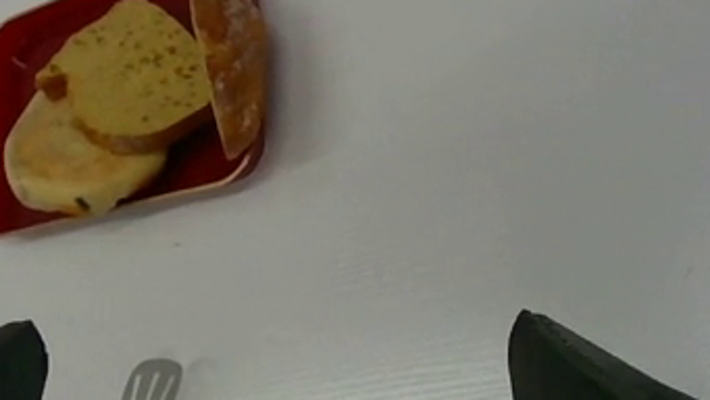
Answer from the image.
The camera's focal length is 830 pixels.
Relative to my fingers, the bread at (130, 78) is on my left.
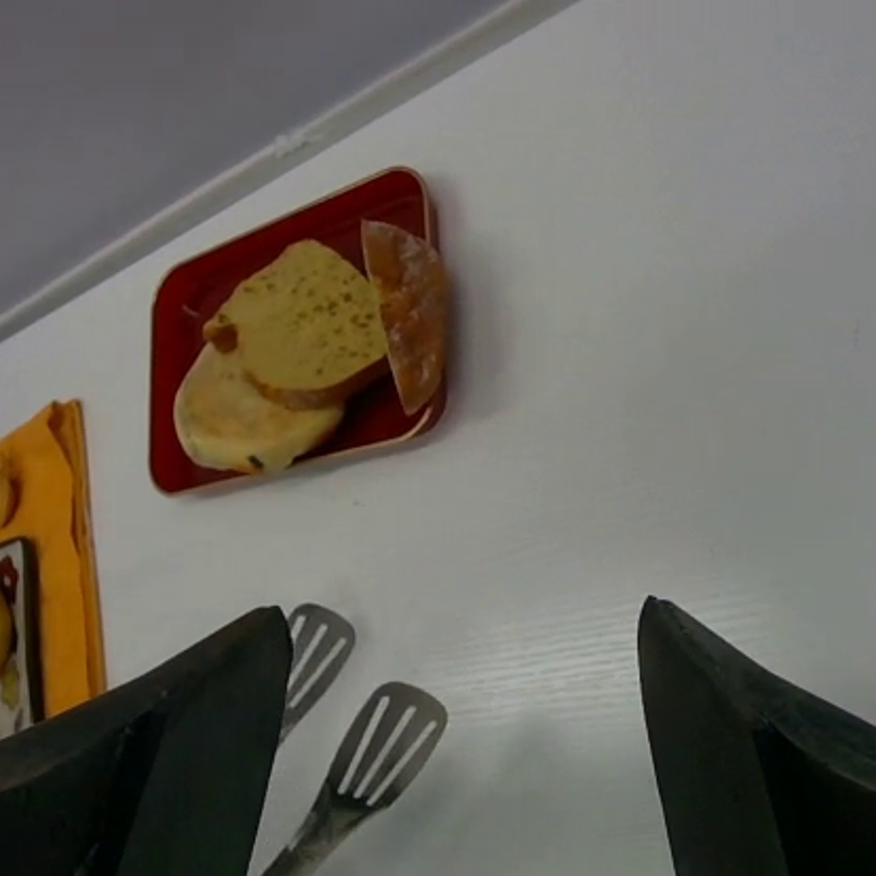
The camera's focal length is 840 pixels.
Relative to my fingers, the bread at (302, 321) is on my left.
